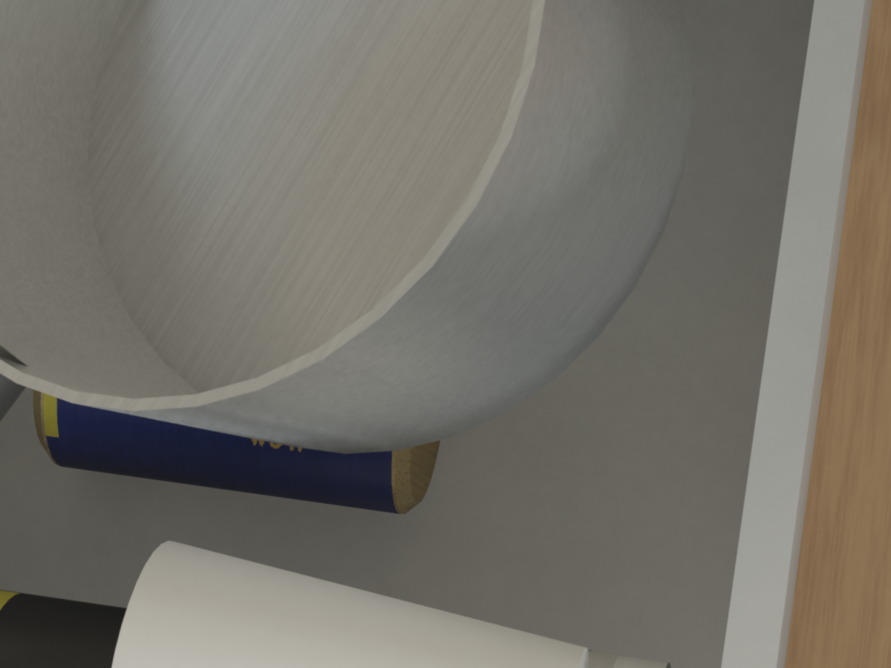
**Judge whether the point at (157, 522) lies more than 40 cm away from the camera.
a: No b: Yes**
b

**Judge whether the point at (4, 451) lies more than 64 cm away from the camera.
a: No b: Yes**
b

**Judge whether the point at (124, 333) lies more than 50 cm away from the camera.
a: No b: Yes**
b

**Judge whether the point at (797, 355) lies more than 30 cm away from the camera.
a: Yes b: No**
a

**Judge whether the point at (548, 454) lies more than 200 cm away from the camera.
a: Yes b: No**
b

**Judge whether the point at (805, 424) lies more than 45 cm away from the camera.
a: No b: Yes**
b

